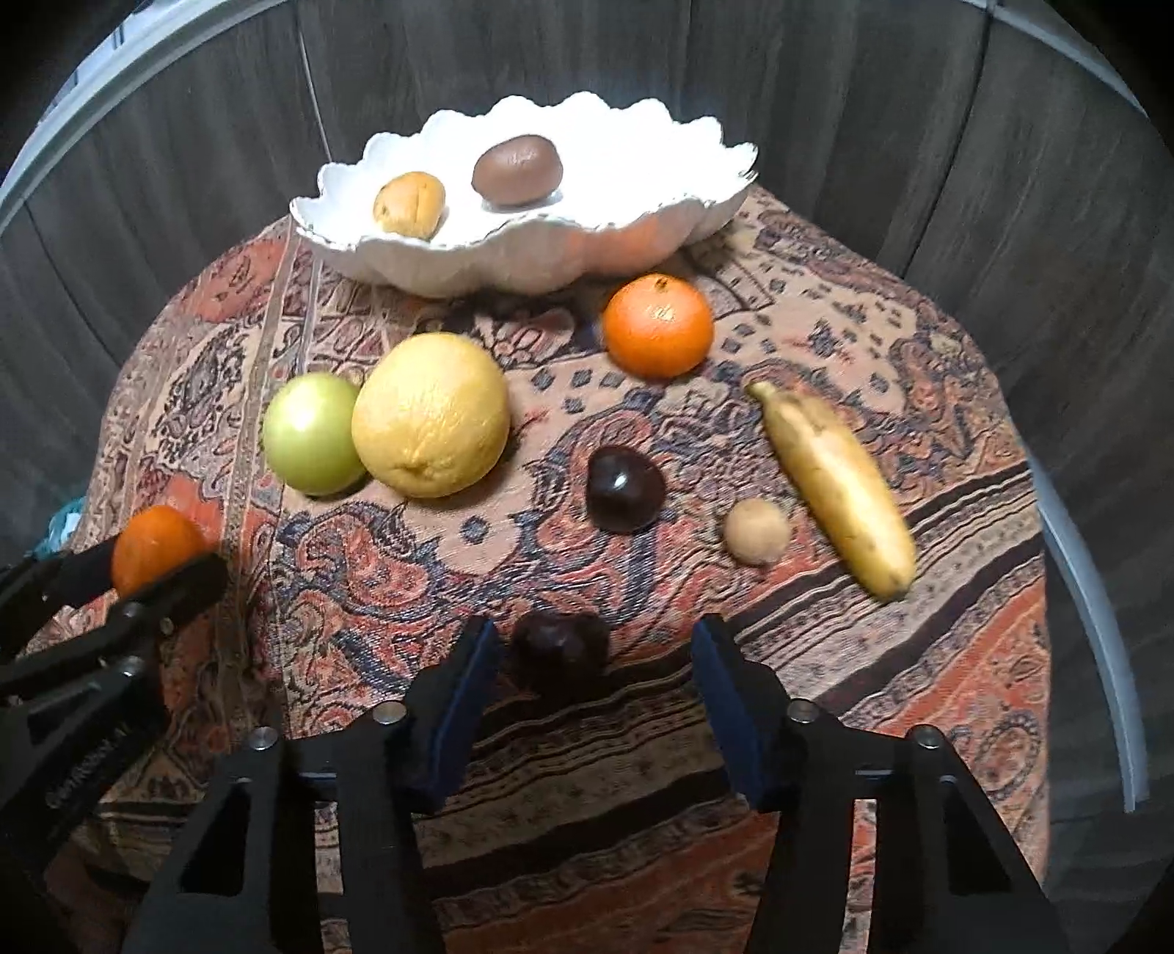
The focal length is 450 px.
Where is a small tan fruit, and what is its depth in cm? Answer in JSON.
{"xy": [756, 531], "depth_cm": 13.6}
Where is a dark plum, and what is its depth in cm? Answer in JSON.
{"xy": [560, 650], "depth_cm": 11.5}
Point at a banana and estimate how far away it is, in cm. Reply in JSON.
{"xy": [837, 483], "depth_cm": 14.1}
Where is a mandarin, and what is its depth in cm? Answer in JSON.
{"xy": [659, 326], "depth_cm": 16.7}
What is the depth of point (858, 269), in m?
0.246
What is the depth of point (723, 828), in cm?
10.4
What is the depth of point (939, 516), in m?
0.155
